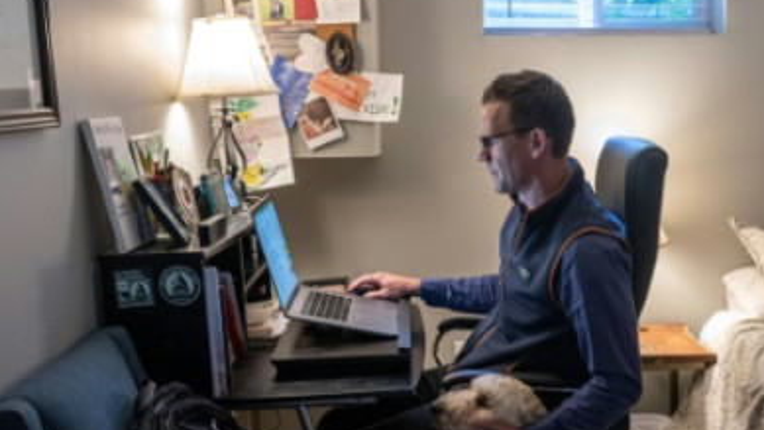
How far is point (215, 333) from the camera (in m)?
2.211
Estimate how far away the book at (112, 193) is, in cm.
225.0
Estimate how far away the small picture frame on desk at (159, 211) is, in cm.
232.2
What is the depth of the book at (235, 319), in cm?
251.4
